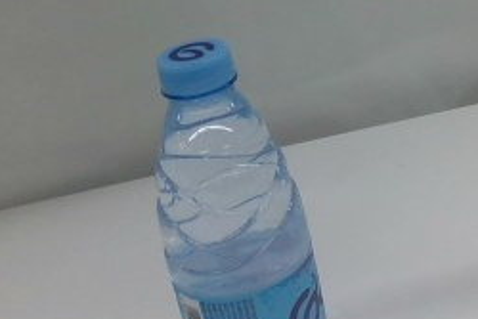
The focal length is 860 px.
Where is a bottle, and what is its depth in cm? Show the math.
Location: (232, 218)
Edge pixels: (163, 233), (301, 201)
Span in the image = √((301 - 163)² + (233 - 201)²) = 142 px
Physical span ≈ 6.3 cm
Distance from the camera = focal length × physical span / span in the image = 860 × 6.3 / 142 = 38.2 cm
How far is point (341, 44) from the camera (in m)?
0.65
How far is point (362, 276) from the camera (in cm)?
48.1
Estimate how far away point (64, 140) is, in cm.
63.2
